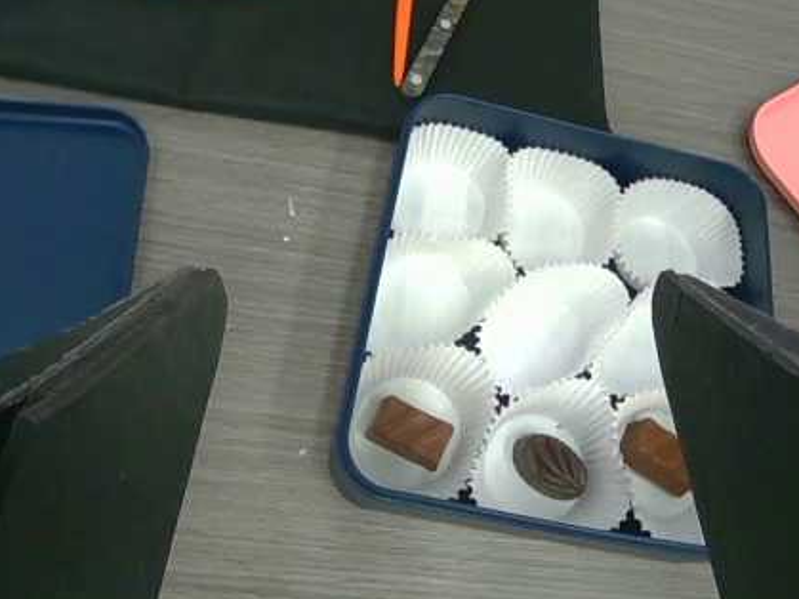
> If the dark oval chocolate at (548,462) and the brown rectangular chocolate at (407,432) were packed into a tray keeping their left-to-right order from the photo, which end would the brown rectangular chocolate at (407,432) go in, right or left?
left
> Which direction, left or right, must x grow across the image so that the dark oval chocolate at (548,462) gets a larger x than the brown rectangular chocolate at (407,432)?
right
